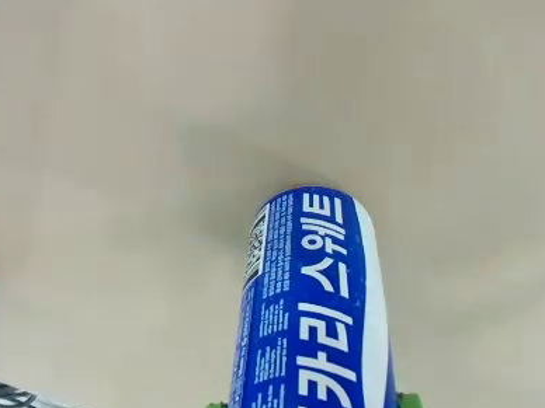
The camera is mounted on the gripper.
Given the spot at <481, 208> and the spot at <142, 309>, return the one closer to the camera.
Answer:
spot at <481, 208>
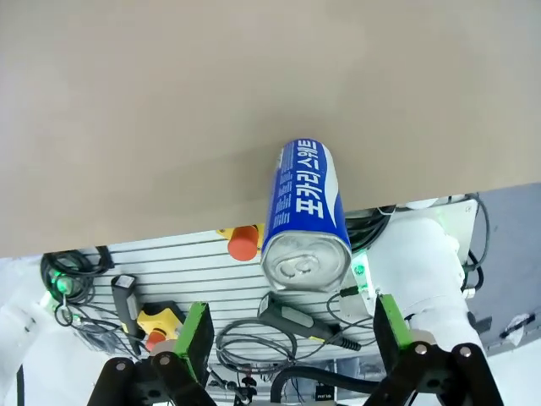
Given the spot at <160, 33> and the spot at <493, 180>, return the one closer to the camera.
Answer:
spot at <160, 33>
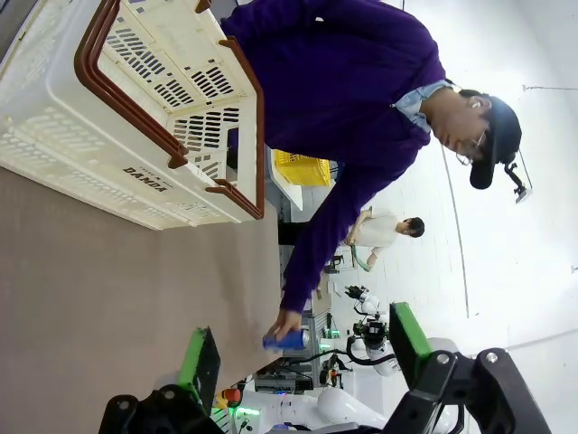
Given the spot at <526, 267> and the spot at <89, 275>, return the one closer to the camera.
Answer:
spot at <89, 275>
